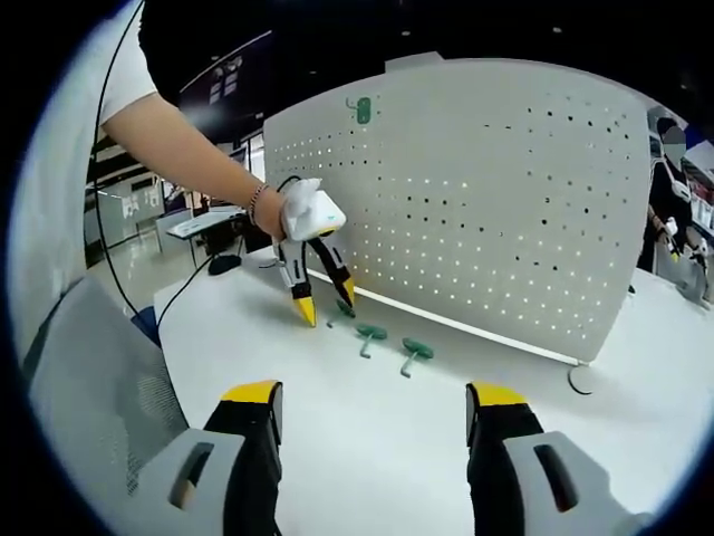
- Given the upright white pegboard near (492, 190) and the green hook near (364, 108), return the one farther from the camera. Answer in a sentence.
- Checking the upright white pegboard near (492, 190) against the green hook near (364, 108), the farther from the camera turns out to be the green hook.
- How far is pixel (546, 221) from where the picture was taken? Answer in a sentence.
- Seen from the camera, pixel (546, 221) lies at a depth of 21.1 cm.
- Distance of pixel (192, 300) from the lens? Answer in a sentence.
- Seen from the camera, pixel (192, 300) lies at a depth of 40.5 cm.
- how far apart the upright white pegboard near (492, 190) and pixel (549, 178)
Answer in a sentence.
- As the crow flies, the upright white pegboard near (492, 190) to pixel (549, 178) is 7.4 cm.
